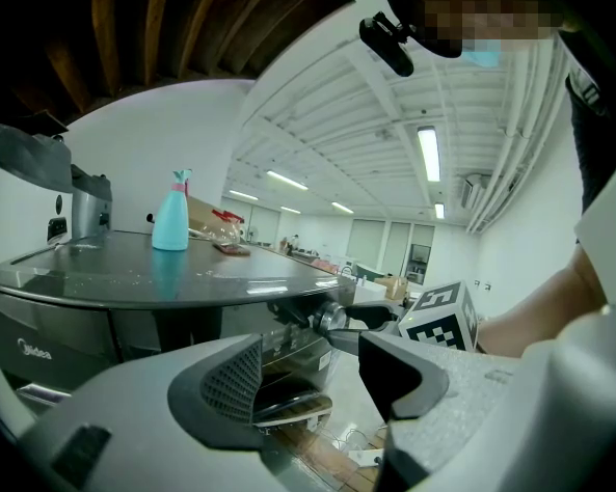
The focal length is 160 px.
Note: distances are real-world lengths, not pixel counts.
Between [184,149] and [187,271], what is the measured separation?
5.244ft

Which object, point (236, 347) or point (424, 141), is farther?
point (424, 141)

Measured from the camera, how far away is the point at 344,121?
1877 millimetres

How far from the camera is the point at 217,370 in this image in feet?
0.192

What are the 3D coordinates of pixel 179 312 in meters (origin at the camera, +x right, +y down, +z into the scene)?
(-0.108, 0.055, 0.102)

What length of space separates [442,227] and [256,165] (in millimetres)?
5985

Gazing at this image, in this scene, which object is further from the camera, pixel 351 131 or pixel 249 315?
pixel 351 131

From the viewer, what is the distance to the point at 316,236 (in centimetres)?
562.5

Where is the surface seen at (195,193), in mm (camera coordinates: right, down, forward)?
(-1084, -516, 1293)

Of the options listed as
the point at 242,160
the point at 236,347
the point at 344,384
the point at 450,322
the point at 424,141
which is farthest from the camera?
the point at 242,160

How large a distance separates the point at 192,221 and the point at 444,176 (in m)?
3.870

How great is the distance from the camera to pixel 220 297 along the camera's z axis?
0.138m

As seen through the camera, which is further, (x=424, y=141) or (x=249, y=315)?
(x=424, y=141)

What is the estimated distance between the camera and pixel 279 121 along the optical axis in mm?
2128

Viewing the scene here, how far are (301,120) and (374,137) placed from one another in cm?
114.2

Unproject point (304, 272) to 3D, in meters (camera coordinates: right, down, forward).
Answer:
(-0.007, 0.058, 0.338)

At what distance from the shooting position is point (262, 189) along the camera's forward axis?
210.39 inches

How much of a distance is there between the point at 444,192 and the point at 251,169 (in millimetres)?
4994

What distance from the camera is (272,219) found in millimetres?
5780

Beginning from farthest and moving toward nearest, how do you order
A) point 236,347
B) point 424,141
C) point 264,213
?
point 264,213 > point 424,141 > point 236,347

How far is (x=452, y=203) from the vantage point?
296.3 cm

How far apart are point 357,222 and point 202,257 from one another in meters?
5.504

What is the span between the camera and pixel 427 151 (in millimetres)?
1444
